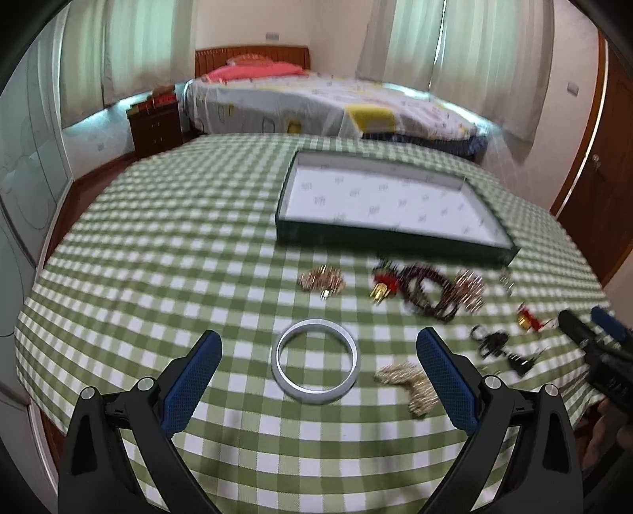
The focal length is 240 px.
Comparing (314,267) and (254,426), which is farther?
(314,267)

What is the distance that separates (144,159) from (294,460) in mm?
643

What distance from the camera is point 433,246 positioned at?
262 mm

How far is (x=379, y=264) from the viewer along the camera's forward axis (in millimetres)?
258

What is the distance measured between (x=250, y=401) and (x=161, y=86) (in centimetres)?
237.3

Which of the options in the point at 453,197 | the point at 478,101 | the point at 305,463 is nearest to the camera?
the point at 305,463

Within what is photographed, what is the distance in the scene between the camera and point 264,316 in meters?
0.203

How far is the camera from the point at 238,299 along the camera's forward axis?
0.213 meters

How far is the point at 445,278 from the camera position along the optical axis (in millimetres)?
240

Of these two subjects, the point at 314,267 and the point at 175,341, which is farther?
the point at 314,267

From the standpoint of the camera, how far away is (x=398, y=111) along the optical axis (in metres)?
0.704

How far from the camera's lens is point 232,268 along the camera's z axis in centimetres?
23.7

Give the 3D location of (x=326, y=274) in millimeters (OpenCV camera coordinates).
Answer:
(7, 10, 237)

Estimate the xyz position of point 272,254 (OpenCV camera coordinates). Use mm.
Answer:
(-50, -10, 254)

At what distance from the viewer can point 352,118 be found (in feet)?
1.933

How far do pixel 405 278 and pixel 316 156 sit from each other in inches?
10.66

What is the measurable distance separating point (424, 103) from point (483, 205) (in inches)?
50.83

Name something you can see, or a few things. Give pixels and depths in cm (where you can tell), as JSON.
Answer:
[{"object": "dark red bead bracelet", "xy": [425, 293]}, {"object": "gold brooch", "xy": [321, 280], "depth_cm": 23.3}, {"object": "shallow dark green tray", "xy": [386, 240], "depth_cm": 26.1}, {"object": "pale jade bangle", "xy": [315, 361]}]
